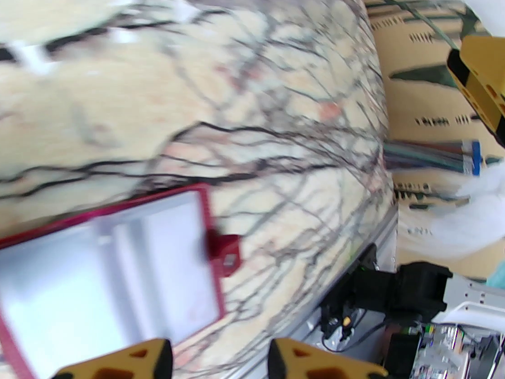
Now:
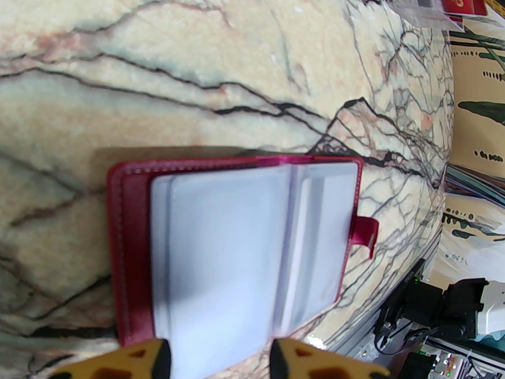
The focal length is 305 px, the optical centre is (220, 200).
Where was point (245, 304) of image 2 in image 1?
[94, 334]
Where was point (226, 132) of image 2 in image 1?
[36, 208]
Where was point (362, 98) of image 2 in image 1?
[198, 122]
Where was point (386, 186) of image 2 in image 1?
[269, 194]
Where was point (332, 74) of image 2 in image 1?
[146, 116]
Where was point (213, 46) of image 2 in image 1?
[10, 146]
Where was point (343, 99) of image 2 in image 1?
[165, 134]
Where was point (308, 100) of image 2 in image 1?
[116, 152]
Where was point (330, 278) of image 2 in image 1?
[196, 300]
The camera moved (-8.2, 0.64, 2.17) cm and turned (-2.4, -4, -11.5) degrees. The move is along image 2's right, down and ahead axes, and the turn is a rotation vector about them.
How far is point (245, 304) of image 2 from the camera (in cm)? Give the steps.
Match in image 1: (94, 334)
Lens distortion: too large to triangulate
Depth: about 12.9 cm
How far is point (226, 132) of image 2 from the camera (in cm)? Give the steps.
Match in image 1: (36, 208)
Lens distortion: too large to triangulate
Depth: about 11.2 cm
